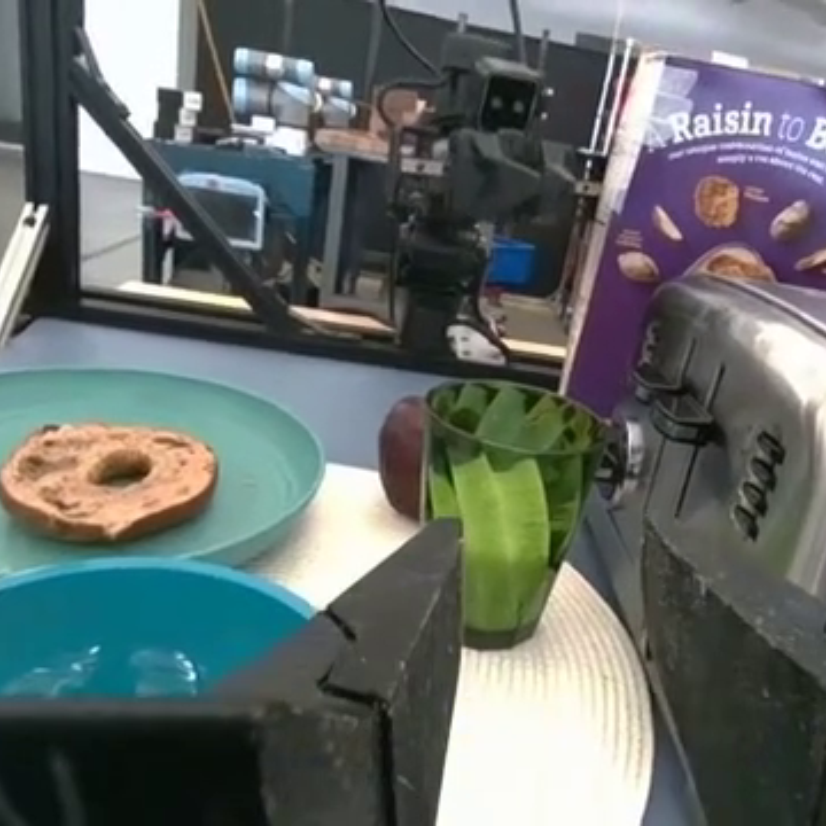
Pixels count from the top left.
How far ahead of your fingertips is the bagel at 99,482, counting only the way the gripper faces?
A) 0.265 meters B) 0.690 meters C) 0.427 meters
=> A) 0.265 meters
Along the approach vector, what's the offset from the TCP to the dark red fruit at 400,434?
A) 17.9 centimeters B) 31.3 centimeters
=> B) 31.3 centimeters
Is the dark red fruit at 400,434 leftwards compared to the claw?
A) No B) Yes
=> B) Yes
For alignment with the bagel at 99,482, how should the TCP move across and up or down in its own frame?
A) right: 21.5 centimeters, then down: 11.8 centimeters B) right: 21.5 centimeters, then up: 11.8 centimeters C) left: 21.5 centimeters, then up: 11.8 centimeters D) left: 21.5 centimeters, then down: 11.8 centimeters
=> D) left: 21.5 centimeters, then down: 11.8 centimeters
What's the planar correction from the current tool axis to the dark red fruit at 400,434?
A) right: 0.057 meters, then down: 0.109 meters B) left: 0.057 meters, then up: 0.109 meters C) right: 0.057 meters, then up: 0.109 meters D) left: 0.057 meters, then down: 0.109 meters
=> D) left: 0.057 meters, then down: 0.109 meters
